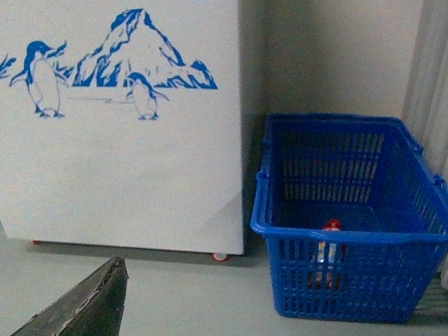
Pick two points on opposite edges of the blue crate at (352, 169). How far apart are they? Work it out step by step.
True span: about 44.9 cm
Edges: (356, 320), (368, 117)
Span in the image = sqrt((368 - 356)^2 + (320 - 117)^2) = 203 px
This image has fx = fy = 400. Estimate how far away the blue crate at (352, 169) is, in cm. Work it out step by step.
Depth = focal length * true span / span in the image = 400 * 44.9 / 203 = 88.5 cm
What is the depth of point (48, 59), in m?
0.64
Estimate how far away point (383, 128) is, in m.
0.92
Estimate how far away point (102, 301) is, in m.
0.09
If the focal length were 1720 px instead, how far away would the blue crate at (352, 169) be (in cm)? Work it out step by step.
Depth = focal length * true span / span in the image = 1720 * 44.9 / 203 = 380.4 cm
